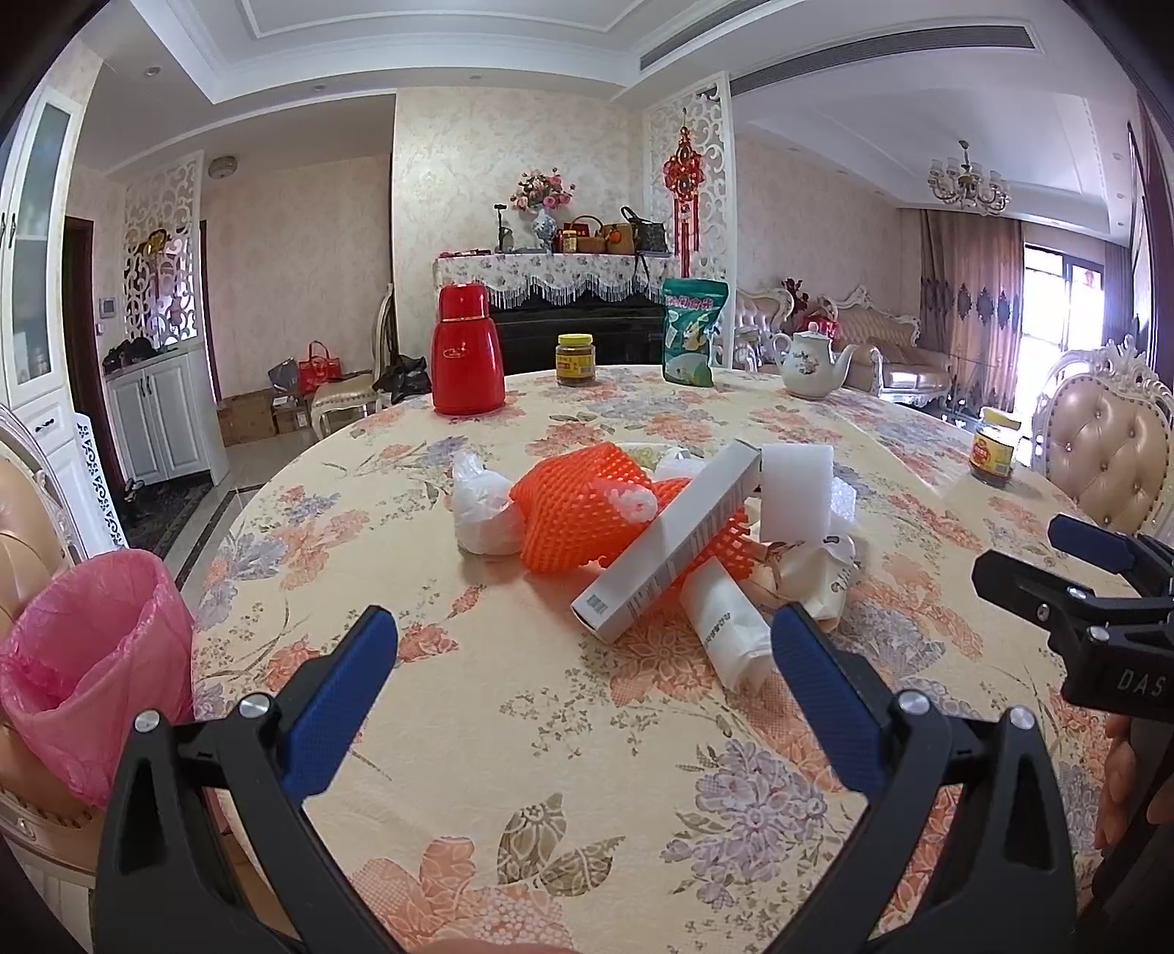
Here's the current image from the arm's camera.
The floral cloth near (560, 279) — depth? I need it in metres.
2.526 metres
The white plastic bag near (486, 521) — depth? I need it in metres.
0.338 metres
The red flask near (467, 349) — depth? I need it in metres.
0.747 metres
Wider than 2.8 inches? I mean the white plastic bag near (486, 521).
No
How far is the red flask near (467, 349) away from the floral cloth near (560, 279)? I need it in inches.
80.1 inches
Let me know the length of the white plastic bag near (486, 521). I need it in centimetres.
7.0 centimetres
